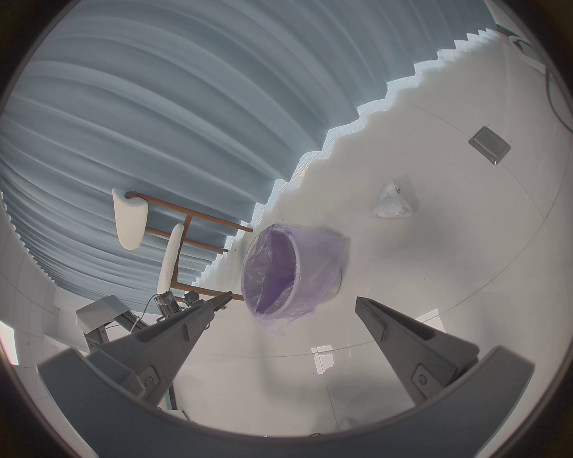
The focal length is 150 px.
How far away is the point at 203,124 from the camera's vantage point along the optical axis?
46.8 cm

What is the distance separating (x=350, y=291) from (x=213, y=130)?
2.446ft

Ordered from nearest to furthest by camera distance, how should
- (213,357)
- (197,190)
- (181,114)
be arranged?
(181,114) → (197,190) → (213,357)

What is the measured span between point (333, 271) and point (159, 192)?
0.840m

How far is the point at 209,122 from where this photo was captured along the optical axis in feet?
1.537

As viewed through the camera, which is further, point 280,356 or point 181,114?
point 280,356

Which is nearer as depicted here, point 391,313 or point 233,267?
point 391,313

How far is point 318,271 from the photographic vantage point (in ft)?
1.099

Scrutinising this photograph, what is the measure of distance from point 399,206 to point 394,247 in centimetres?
11.7

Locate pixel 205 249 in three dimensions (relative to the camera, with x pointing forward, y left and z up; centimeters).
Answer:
(104.9, 58.9, -15.0)

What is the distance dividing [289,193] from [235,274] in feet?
2.037

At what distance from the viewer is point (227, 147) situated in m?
0.641

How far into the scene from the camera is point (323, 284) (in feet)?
1.138

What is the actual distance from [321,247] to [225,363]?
3.384ft

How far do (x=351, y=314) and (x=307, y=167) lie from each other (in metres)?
0.689

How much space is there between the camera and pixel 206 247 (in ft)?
3.392

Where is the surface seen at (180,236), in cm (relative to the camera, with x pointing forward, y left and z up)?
(60.3, 46.8, -3.3)

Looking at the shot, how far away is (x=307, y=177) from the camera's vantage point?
74.8 centimetres

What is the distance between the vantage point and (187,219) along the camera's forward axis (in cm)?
72.0

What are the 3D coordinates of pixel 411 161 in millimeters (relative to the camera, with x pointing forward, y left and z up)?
(392, -412, 220)

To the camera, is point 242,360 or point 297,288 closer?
point 297,288

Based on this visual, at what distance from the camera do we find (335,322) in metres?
0.431

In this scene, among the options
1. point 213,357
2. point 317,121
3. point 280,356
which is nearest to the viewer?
point 280,356
